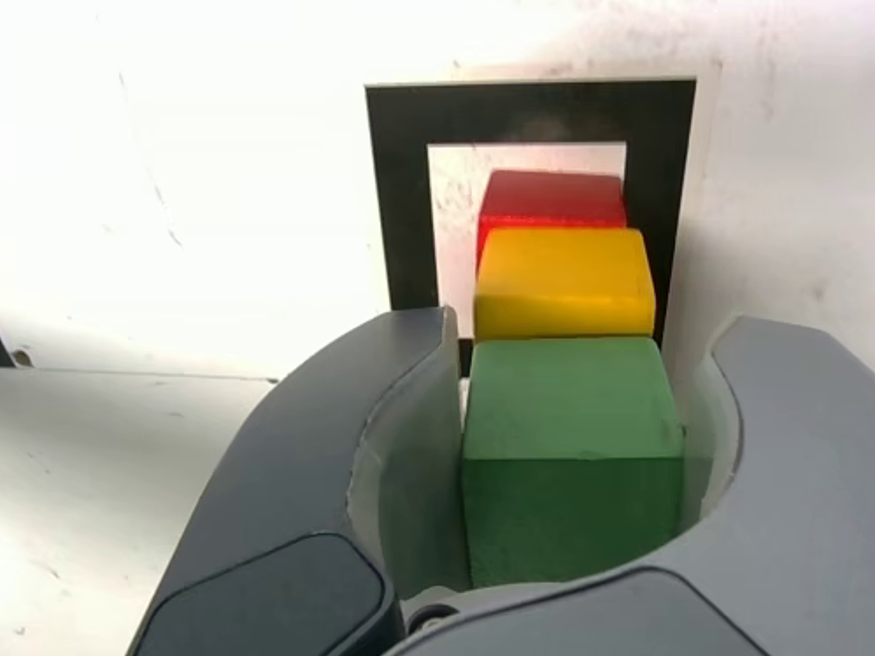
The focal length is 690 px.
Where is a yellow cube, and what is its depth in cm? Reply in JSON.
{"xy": [547, 281], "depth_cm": 15.7}
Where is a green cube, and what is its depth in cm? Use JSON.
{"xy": [572, 463], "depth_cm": 11.9}
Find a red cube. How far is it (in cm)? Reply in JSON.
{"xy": [532, 200], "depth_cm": 19.3}
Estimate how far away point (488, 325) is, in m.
0.154
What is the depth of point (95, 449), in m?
0.314
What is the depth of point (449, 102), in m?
0.207
